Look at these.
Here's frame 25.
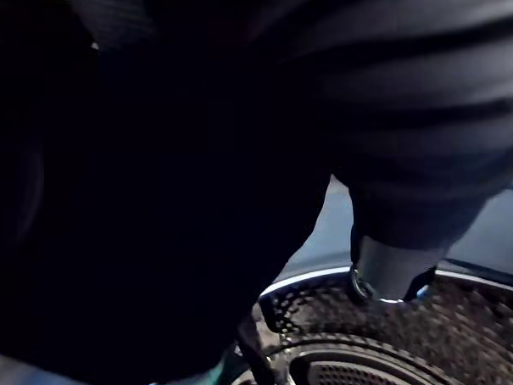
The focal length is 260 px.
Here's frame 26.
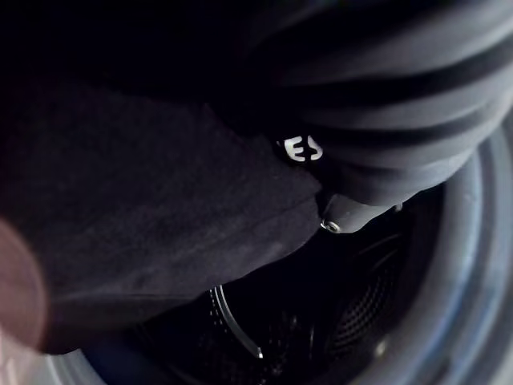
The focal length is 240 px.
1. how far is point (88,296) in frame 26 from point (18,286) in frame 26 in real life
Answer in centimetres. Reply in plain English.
Straight-line distance, point (18,286) in frame 26 to point (88,296) in frame 26: 3.1 cm.
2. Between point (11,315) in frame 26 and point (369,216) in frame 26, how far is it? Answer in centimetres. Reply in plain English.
From point (369,216) in frame 26 to point (11,315) in frame 26 it is 15.2 cm.
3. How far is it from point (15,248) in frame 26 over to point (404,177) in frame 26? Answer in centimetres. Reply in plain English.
The distance from point (15,248) in frame 26 to point (404,177) in frame 26 is 14.2 cm.
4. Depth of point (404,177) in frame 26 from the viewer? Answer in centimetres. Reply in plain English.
In camera coordinates, point (404,177) in frame 26 has a depth of 7.9 cm.
